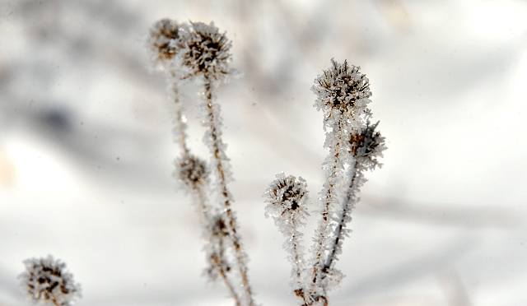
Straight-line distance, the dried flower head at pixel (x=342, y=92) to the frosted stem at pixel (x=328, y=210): 4.0 cm.
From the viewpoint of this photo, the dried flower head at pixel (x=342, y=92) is 10.5 cm away.
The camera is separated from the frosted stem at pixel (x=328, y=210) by 11.9 cm.
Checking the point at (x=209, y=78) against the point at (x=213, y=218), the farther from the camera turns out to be the point at (x=213, y=218).
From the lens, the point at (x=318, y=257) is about 12.6 cm away.
